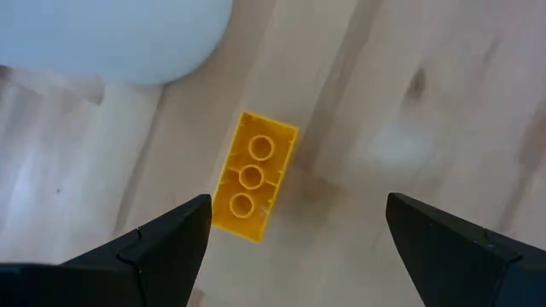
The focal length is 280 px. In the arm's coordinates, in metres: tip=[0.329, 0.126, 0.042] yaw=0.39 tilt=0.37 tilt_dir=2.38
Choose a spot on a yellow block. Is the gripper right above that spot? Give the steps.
Yellow block: pixel (254, 177)
Going straight down, the gripper lands at: (307, 187)
Error right in the image: about -0.027 m
Error up in the image: about 0.008 m
Image right, in the arm's axes = (cos(yaw), sin(yaw)) = (cos(0.39), sin(0.39)) = (0.925, 0.380)
Image up, in the arm's axes = (-sin(yaw), cos(yaw)) = (-0.380, 0.925)
Move = error right * image right + error up * image up = -0.027 * (0.925, 0.380) + 0.008 * (-0.380, 0.925) = (-0.028, -0.003) m
Target = tip + move = (0.329, 0.126) + (-0.028, -0.003) = (0.301, 0.123) m
Distance to move = sqrt((-0.028)^2 + (-0.003)^2) = 0.028 m
Lined up (within 0.02 m)? 0.028 >= 0.02, so no
